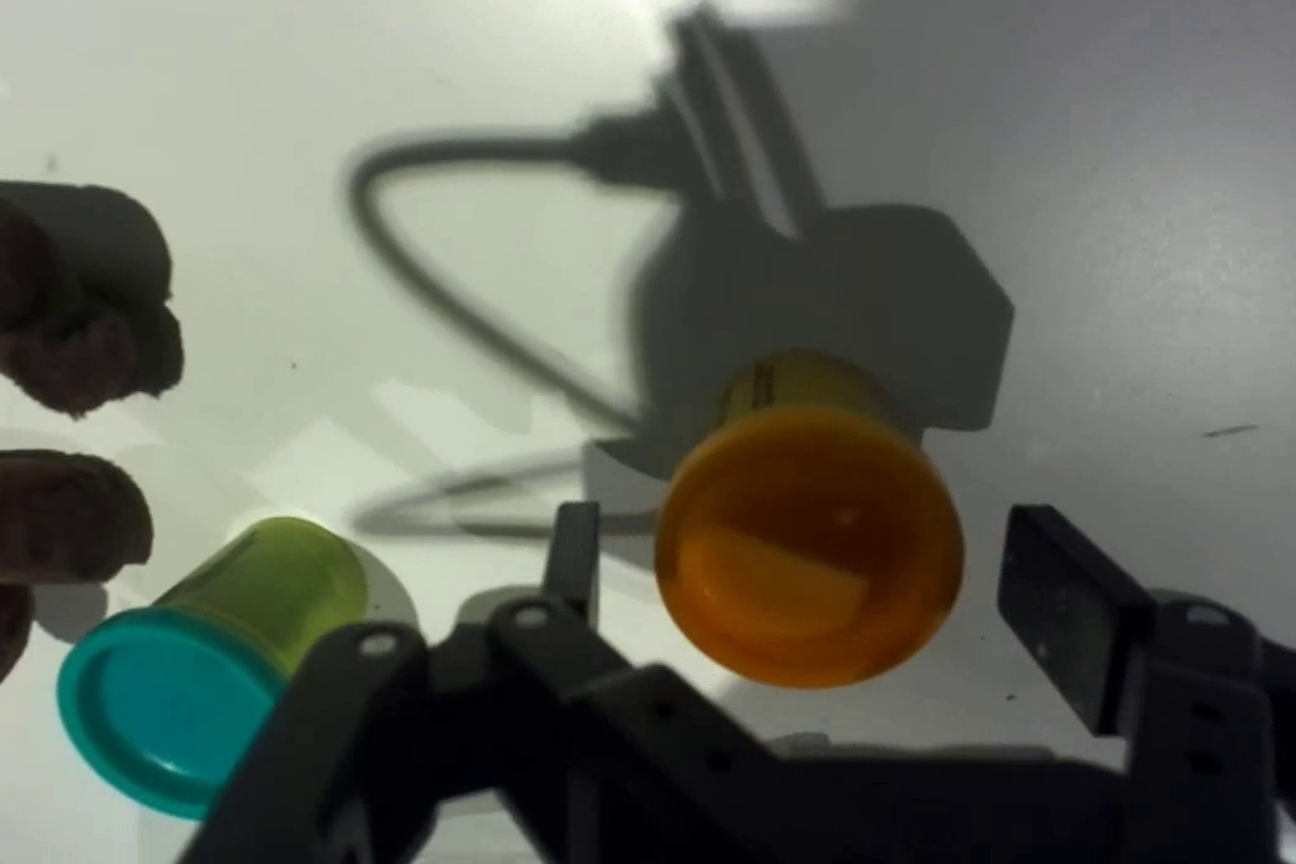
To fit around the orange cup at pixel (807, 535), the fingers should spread fifty-one millimetres.
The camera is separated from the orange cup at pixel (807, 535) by one hundred fifty-four millimetres.
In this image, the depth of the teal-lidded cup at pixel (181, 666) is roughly one hundred eighty-seven millimetres.
